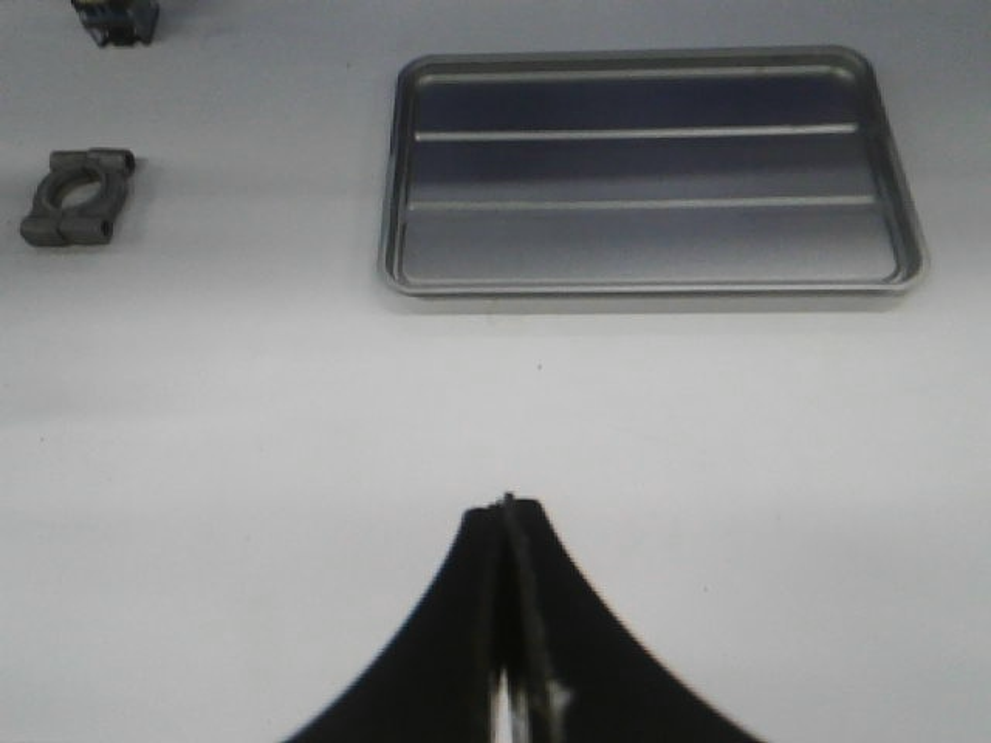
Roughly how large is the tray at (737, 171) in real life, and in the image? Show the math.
Actual span ≈ 23.6 cm
Edge pixels: (390, 175), (901, 170)
Span in pixels = sqrt((901 - 390)^2 + (175 - 170)^2) = 511 px
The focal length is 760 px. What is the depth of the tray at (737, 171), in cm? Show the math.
Depth = focal length * actual span / span in pixels = 760 * 23.6 / 511 = 35.1 cm
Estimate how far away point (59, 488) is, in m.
0.306
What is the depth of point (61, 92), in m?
0.412
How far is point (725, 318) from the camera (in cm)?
32.9
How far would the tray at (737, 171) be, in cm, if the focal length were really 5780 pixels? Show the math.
Depth = focal length * actual span / span in pixels = 5780 * 23.6 / 511 = 266.9 cm
